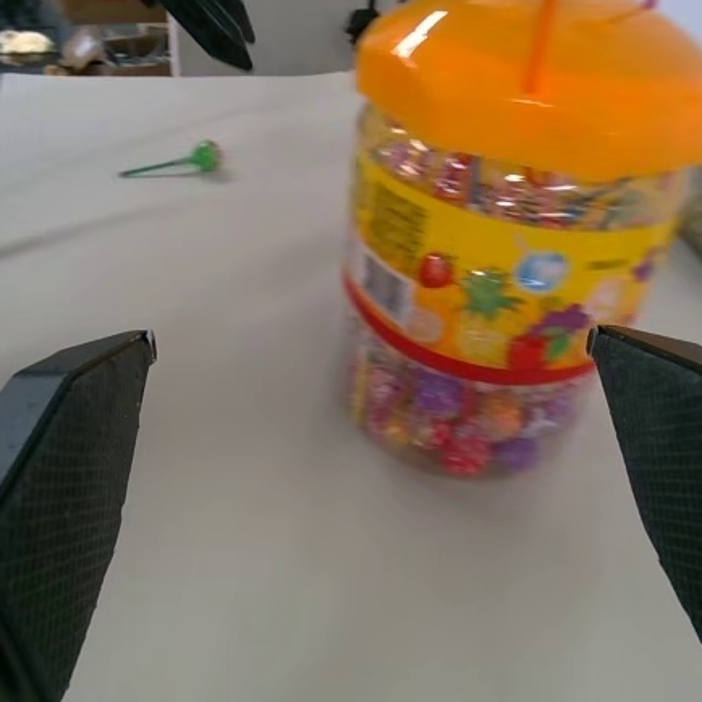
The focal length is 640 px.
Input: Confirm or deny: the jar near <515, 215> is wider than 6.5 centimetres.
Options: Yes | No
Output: Yes
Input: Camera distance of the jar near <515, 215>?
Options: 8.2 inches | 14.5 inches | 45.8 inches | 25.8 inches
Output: 8.2 inches
